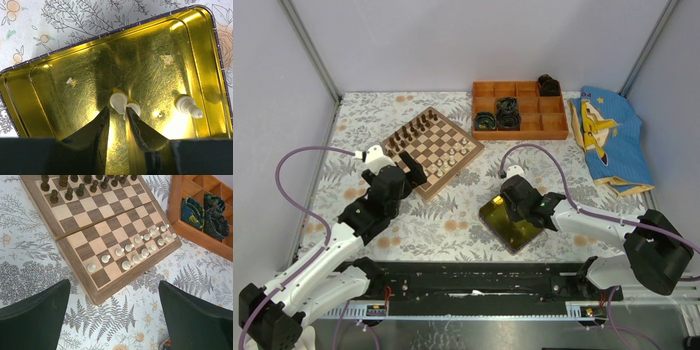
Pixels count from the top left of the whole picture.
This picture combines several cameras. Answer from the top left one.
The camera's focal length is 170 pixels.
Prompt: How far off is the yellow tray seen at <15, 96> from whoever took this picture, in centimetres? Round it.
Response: 15

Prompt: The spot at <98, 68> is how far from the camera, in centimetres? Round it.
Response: 17

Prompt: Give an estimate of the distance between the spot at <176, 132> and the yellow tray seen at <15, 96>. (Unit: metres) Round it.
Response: 0.17

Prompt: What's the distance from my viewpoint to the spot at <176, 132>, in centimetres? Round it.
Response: 19

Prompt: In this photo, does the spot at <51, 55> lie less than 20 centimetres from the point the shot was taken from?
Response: Yep

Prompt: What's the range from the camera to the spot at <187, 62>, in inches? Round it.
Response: 7

